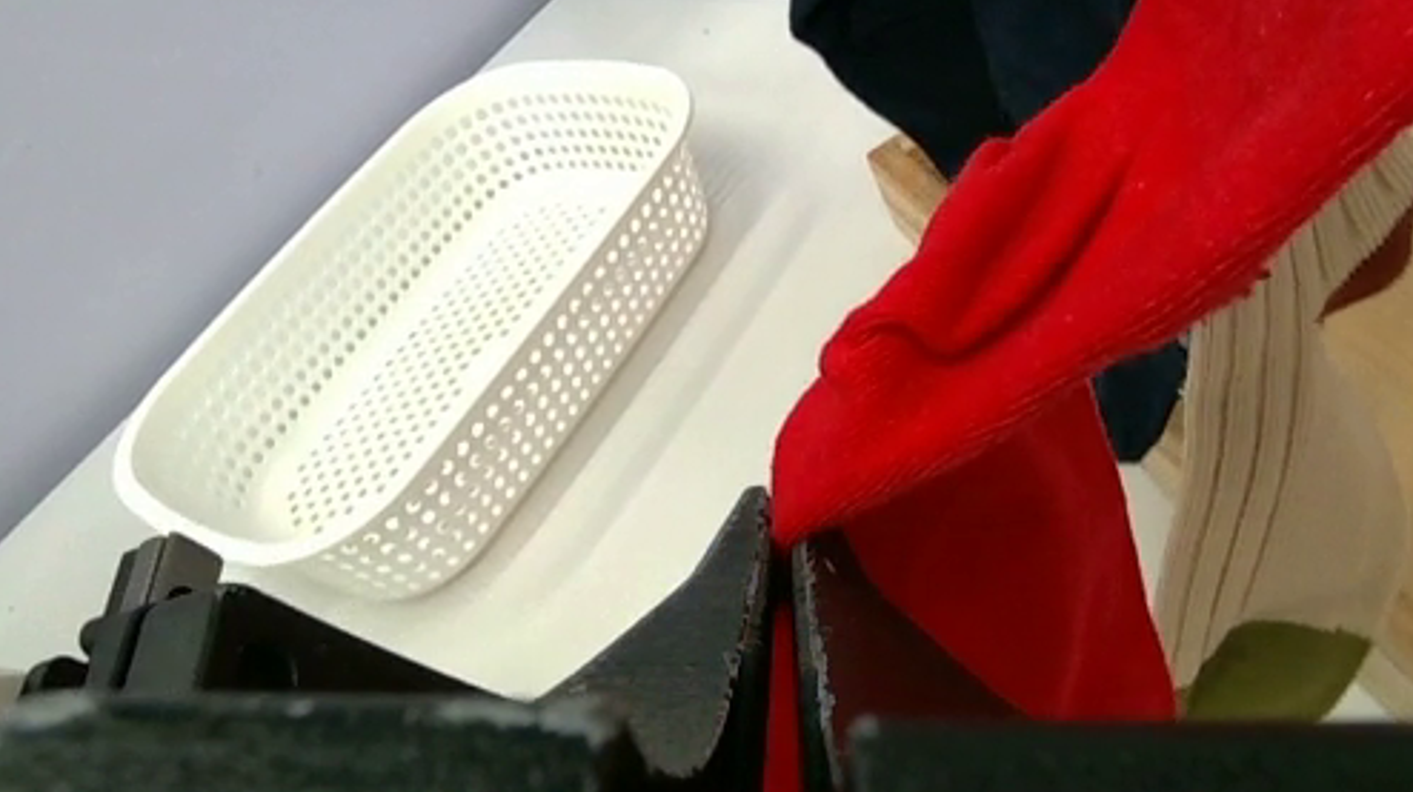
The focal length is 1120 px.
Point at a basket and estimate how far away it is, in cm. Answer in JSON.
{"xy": [356, 427], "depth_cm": 67.4}
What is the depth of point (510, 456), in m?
0.555
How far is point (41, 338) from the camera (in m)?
0.761
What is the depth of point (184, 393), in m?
0.628
